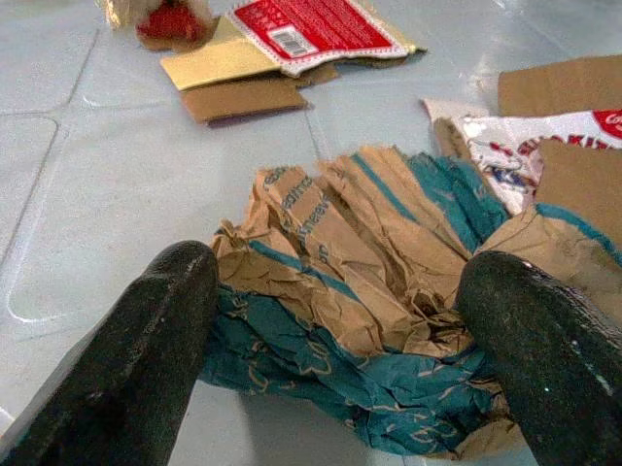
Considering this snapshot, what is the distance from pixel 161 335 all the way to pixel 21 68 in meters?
0.201

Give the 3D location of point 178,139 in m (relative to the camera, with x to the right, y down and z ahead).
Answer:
(-0.058, -0.040, 0.170)

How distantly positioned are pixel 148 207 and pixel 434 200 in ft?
0.331

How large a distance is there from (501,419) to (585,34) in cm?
35.1

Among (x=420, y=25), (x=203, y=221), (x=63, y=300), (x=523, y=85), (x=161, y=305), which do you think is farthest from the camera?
(x=420, y=25)

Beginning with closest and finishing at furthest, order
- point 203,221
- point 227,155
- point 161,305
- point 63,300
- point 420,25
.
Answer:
point 161,305 < point 63,300 < point 203,221 < point 227,155 < point 420,25

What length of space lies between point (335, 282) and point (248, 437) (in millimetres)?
43

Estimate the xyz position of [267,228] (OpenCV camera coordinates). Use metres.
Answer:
(-0.013, -0.001, 0.113)

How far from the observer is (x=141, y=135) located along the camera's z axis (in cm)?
17.0

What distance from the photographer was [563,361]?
0.218ft

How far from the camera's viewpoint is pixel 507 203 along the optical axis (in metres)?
0.144

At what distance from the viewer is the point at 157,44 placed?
0.719ft

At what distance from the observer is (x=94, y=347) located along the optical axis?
2.44 inches

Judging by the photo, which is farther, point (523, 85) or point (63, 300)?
point (523, 85)

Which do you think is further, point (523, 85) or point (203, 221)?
point (523, 85)

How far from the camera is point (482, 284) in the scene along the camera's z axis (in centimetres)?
9.3

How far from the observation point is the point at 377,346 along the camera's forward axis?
95 millimetres

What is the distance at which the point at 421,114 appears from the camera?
0.204 metres

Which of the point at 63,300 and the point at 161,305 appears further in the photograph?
the point at 63,300

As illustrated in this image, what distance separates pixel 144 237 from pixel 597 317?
12.5 centimetres

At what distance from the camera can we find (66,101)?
7.13 inches

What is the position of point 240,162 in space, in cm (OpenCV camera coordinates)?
(-3.0, -2.9, 16.4)

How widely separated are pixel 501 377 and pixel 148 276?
7.6 cm
